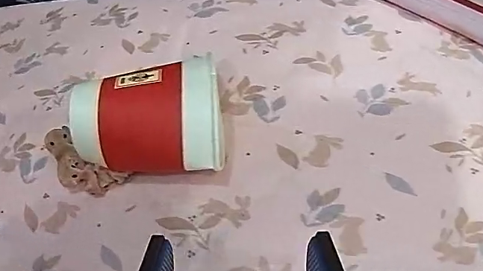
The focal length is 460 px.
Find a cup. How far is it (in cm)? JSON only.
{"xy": [150, 119], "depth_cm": 24.9}
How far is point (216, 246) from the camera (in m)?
0.239
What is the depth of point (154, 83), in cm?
26.1
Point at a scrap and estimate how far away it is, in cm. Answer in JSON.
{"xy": [80, 172], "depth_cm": 26.9}
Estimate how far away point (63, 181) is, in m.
0.268
